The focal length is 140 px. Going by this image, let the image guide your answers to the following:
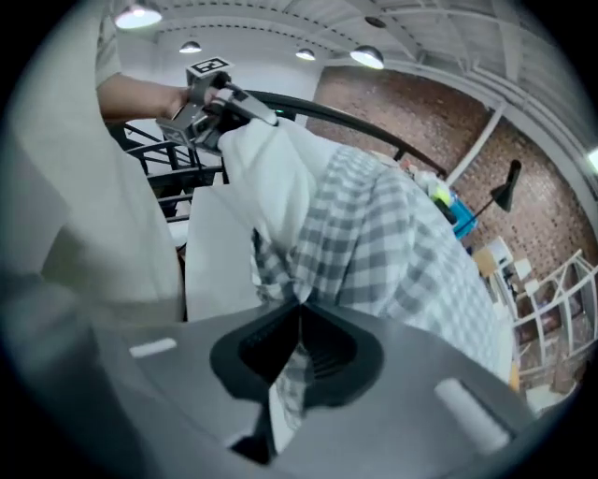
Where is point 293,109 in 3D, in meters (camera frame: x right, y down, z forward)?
(-0.034, -0.611, 0.568)

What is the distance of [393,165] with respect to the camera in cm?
78.2

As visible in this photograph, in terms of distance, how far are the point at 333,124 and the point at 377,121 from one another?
1.797m

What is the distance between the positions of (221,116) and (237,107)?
0.129 ft

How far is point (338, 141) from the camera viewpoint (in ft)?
12.648

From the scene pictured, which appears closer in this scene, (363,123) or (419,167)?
(363,123)

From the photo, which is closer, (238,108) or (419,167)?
(238,108)

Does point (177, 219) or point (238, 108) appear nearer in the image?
point (238, 108)

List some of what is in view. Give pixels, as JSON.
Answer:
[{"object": "pillow", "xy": [275, 178]}]

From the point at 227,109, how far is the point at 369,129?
0.979 m

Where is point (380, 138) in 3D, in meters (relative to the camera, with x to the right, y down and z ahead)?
(0.600, -0.705, 0.857)

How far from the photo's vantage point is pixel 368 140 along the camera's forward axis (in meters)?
2.921

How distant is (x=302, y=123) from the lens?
5.243 m

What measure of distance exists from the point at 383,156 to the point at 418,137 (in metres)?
2.376

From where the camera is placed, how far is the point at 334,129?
3913 mm

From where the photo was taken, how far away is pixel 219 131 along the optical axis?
183 millimetres

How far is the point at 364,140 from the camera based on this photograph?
3.015 m

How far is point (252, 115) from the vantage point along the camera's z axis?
0.163 meters
